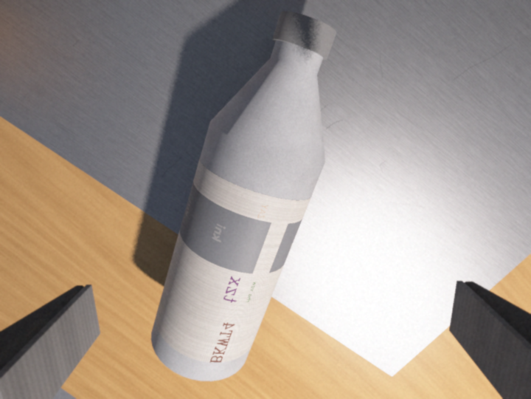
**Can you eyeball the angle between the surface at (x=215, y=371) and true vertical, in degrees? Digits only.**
66

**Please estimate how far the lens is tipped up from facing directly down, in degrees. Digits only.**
18

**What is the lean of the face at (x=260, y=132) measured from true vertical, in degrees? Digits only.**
61

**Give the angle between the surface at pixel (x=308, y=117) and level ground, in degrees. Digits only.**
46

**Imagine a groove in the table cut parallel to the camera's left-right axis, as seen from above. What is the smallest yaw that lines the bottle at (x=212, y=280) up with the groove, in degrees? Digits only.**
71

